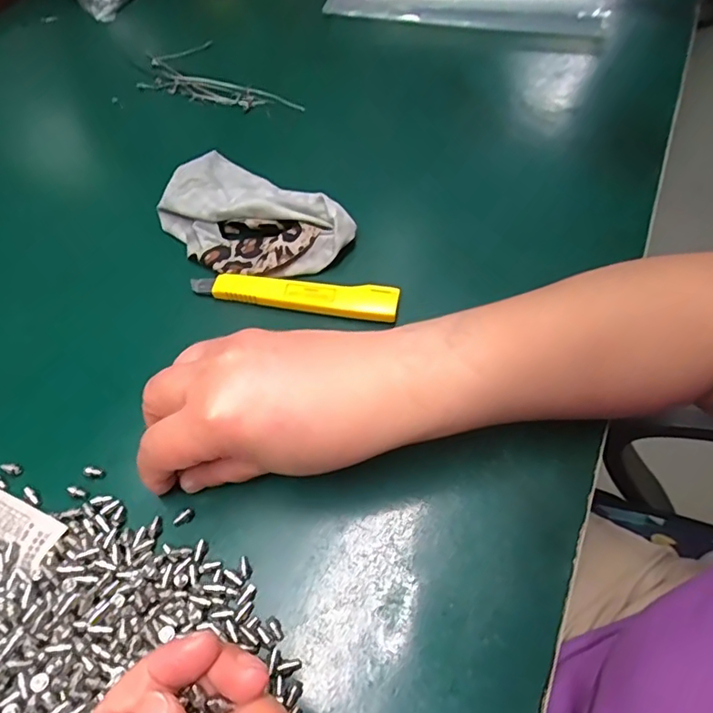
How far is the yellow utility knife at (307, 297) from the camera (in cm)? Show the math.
Edge pixels: (190, 285), (398, 305)
Real span across the view ~ 12.7 cm
Span in the image = sqrt((398 - 190)**2 + (305 - 285)**2) = 209 px
Focal length ~ 540 px
Depth = focal length * real span / span in the image = 540 * 12.7 / 209 = 32.8 cm
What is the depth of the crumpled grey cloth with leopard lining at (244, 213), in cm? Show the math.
Edge pixels: (164, 189), (336, 257)
Real span across the view ~ 12.2 cm
Span in the image = sqrt((336 - 164)**2 + (257 - 189)**2) = 185 px
Depth = focal length * real span / span in the image = 540 * 12.2 / 185 = 35.6 cm
